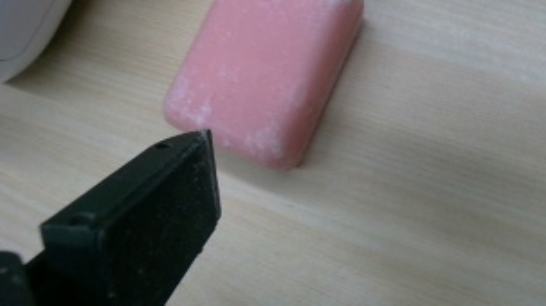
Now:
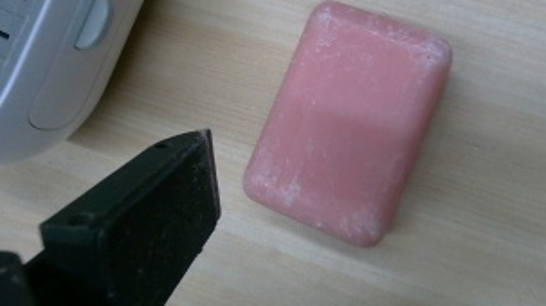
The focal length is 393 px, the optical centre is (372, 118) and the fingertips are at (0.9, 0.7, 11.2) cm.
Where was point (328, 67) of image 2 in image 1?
[243, 3]
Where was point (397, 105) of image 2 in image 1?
[301, 34]
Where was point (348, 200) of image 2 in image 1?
[253, 119]
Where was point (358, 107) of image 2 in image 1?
[267, 37]
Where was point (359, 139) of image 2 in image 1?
[266, 65]
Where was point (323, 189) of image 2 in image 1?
[231, 110]
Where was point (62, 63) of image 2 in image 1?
out of view
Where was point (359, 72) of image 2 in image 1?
[270, 7]
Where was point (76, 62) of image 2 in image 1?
out of view
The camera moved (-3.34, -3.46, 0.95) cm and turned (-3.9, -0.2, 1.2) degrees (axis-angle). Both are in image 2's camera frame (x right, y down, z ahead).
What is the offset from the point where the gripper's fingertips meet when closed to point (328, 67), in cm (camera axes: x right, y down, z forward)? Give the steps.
In image 1: (243, 3)
Lens distortion: small
With the camera's turn undone = (243, 3) rotated by (3.9, 0.2, -1.2) degrees = (239, -24)
Parallax in y = -24 - 67 = -91 px
Pixels from centre = -24 - 118 = -142 px
Depth = (focal length · move down - pixels from centre · move ahead) / parallax = (393 · (-3.46) - (-142) · 0.95) / (-91) = (-1359.78 - (-134.9)) / (-91) = -1224.88 / (-91) = 13.5 cm
Right of the camera = (x - centre x) · depth / focal length = (328 - 372) · 13.5 / 393 = -1.5 cm
Down from the camera = (y - centre y) · depth / focal length = (67 - 118) · 13.5 / 393 = -1.8 cm
From the fingertips = (right, down, depth) - fingertips = (-1.5, -1.8, 13.5) - (0.9, 0.7, 11.2) = (-2.4, -2.5, 2.3) cm
Between the fingers? no
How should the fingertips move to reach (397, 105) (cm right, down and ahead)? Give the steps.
In image 1: (301, 34)
Lens distortion: small
With the camera's turn undone = (301, 34) rotated by (3.9, 0.2, -1.2) degrees = (299, 7)
Parallax in x = 299 - 397 = -98 px
Pixels from centre = 299 - 372 = -73 px
Depth = (focal length · move right - pixels from centre · move ahead) / parallax = (393 · (-3.34) - (-73) · 0.95) / (-98) = (-1312.62 - (-69.35)) / (-98) = -1243.27 / (-98) = 12.7 cm
Right of the camera = (x - centre x) · depth / focal length = (397 - 372) · 12.7 / 393 = 0.8 cm
Down from the camera = (y - centre y) · depth / focal length = (105 - 118) · 12.7 / 393 = -0.4 cm
From the fingertips = (right, down, depth) - fingertips = (0.8, -0.4, 12.7) - (0.9, 0.7, 11.2) = (-0.1, -1.1, 1.5) cm
Between the fingers? no
